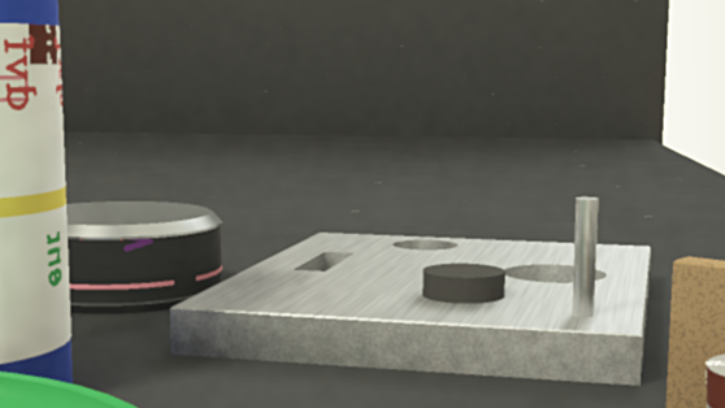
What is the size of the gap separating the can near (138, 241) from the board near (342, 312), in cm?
1.8
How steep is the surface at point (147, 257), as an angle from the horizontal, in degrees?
90
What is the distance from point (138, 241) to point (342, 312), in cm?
10.7
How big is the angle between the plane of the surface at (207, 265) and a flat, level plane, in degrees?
90
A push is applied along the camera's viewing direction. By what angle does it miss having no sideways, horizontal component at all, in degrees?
83
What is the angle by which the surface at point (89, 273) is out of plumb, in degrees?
0
